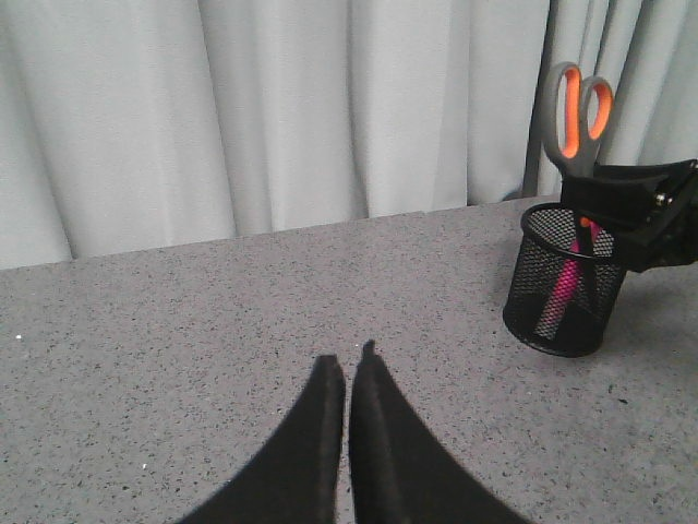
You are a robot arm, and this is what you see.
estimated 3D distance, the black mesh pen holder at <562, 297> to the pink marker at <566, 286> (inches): 0.4
